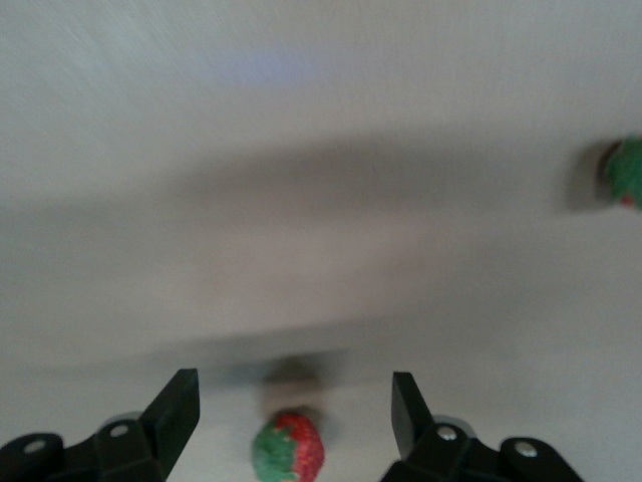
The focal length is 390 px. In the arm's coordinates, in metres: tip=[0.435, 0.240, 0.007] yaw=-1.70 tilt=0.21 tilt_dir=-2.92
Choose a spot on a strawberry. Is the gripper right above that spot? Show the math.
Strawberry: at (289, 448)
Going straight down, the gripper lands at: (297, 363)
Offset right in the picture: about -0.004 m
Offset up in the picture: about -0.029 m
Picture right, in the arm's axes = (cos(yaw), sin(yaw)) = (cos(-1.70), sin(-1.70)) = (-0.129, -0.992)
Picture up, in the arm's axes = (-sin(yaw), cos(yaw)) = (0.992, -0.129)
Move = offset right * picture right + offset up * picture up = -0.004 * (-0.129, -0.992) + (-0.029) * (0.992, -0.129) = (-0.028, 0.008) m
Target = tip + move = (0.435, 0.240) + (-0.028, 0.008) = (0.407, 0.248) m
Length of the move = sqrt((-0.028)^2 + 0.008^2) = 0.029 m
Lined up (within 0.02 m)? 0.029 >= 0.02, so no
